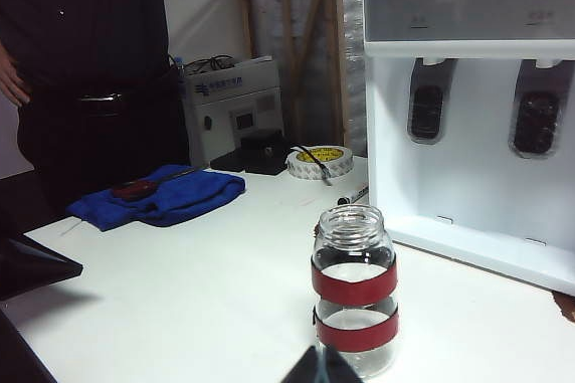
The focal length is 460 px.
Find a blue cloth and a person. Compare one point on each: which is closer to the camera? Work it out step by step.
Blue cloth: at (157, 194), depth ≈ 70.4 cm
Person: at (86, 78), depth ≈ 84.3 cm
Depths: 70.4 < 84.3
Closer to the camera: blue cloth
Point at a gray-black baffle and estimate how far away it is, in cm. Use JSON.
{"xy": [427, 98], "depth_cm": 44.2}
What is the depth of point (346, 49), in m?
2.232
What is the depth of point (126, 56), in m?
0.861
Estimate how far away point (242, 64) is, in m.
2.034
